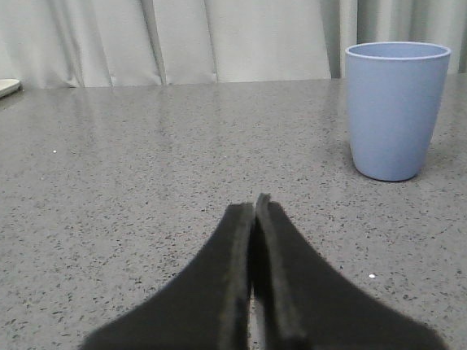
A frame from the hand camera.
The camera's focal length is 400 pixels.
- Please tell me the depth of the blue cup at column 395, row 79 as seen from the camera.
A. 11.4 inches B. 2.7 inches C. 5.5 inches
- A
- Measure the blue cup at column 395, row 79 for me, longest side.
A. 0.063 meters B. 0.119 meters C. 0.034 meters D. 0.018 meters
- B
